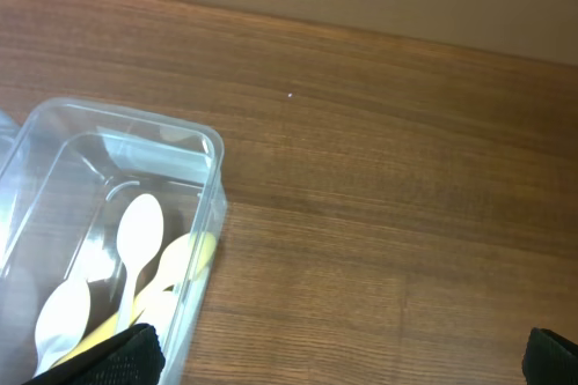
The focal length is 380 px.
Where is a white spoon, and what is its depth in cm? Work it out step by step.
Position in the image: (65, 311)
Endpoints: (37, 320), (81, 335)
Size in the image = √((81 - 37)² + (335 - 320)²) = 46 px
True size ≈ 3.6 cm
Depth = focal length × true size / size in the image = 380 × 3.6 / 46 = 29.7 cm
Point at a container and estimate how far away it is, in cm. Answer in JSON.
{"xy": [111, 152], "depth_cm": 31.1}
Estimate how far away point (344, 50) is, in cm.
43.5
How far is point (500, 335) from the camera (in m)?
0.34
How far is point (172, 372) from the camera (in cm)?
29.0
